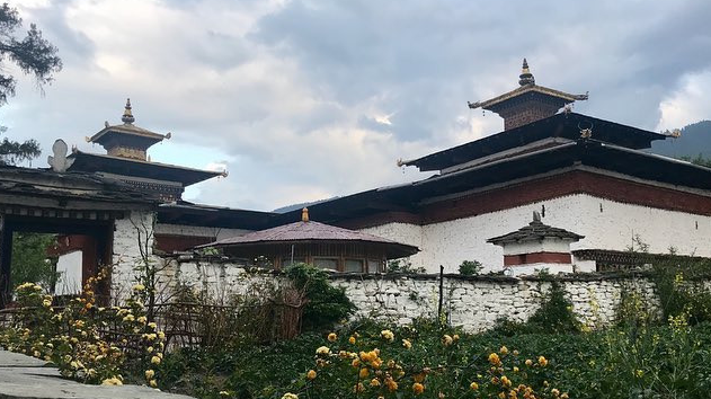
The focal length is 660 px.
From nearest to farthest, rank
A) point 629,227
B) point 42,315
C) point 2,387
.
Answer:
point 2,387 → point 42,315 → point 629,227

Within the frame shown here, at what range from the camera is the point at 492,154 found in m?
25.3

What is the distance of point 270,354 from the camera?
8.70 meters

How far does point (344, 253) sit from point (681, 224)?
13.2 metres

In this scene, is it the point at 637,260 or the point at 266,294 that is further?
the point at 637,260

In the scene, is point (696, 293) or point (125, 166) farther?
point (125, 166)

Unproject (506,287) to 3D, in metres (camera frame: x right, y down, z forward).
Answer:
(3.24, 1.90, 14.24)

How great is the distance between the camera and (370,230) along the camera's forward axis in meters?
25.4

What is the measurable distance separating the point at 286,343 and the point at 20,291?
363 centimetres

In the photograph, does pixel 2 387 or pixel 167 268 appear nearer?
pixel 2 387

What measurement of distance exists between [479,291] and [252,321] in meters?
6.00

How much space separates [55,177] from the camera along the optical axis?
1558 cm

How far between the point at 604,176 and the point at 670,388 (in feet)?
56.0

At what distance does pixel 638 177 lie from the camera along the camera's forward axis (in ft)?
71.1

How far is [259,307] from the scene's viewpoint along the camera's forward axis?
9777 millimetres

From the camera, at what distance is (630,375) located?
470 centimetres

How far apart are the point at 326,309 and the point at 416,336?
180 cm

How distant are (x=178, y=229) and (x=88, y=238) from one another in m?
3.44

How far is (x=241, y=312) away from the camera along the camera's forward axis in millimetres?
9510

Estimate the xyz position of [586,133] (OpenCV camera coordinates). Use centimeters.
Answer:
(668, -190, 1926)

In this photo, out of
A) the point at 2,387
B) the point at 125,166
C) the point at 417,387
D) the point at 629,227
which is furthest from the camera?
the point at 125,166

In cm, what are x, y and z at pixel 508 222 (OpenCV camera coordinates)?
(496, 75, 2151)

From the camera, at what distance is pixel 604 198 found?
20.2 metres
